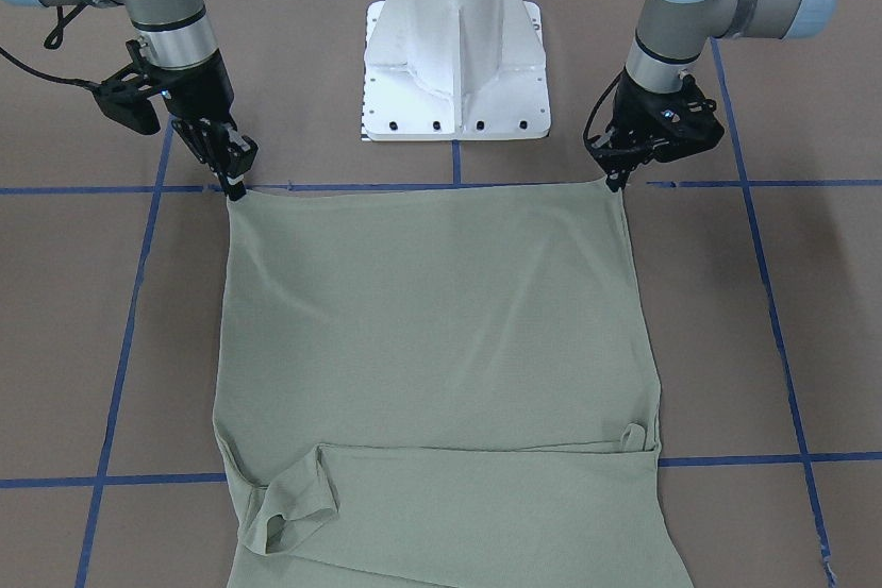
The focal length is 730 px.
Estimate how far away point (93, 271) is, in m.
0.921
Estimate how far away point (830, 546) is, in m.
0.814
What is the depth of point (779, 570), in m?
0.803
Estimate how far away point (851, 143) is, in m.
1.066
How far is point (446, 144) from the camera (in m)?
1.028
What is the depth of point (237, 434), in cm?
83.7
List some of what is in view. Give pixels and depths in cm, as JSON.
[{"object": "olive green long-sleeve shirt", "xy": [437, 438], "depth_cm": 84.2}]
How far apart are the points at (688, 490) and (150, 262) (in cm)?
71.7
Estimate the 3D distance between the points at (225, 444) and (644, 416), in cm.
48.1
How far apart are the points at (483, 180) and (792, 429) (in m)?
0.518
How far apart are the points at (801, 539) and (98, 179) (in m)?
0.989
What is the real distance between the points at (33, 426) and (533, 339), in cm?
58.3
